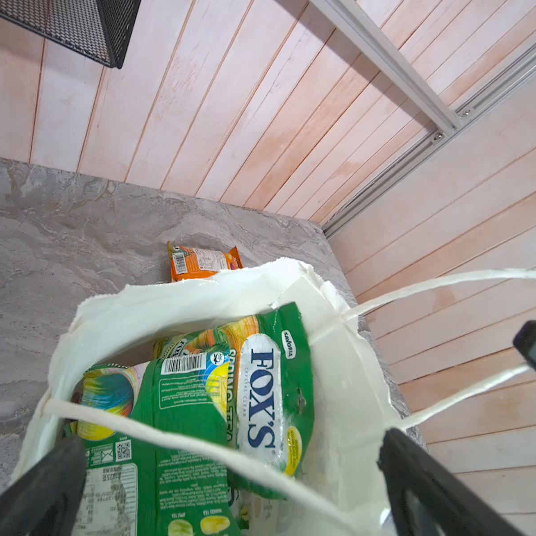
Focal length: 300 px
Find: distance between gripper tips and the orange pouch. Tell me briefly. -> Approximately 401 mm.
